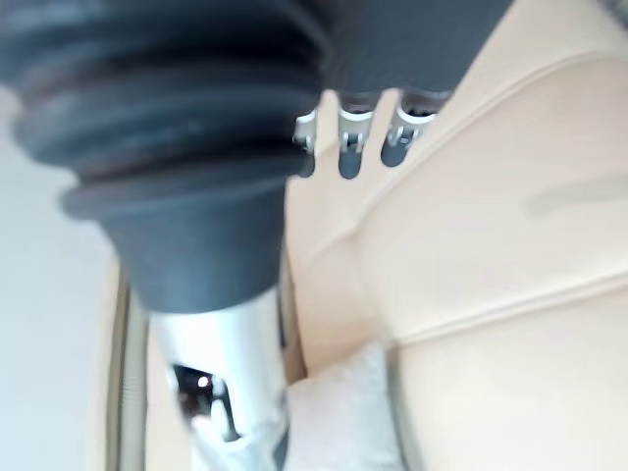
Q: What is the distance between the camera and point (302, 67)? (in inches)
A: Looks like 2.3 inches.
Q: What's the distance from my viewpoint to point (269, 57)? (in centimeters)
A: Depth: 5.3 centimeters.
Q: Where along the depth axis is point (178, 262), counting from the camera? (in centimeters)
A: 6.7 centimeters from the camera.
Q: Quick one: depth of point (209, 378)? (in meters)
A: Around 0.078 meters.
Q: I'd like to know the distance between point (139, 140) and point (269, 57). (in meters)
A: Estimated: 0.028 meters.
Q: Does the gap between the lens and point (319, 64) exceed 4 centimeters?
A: yes
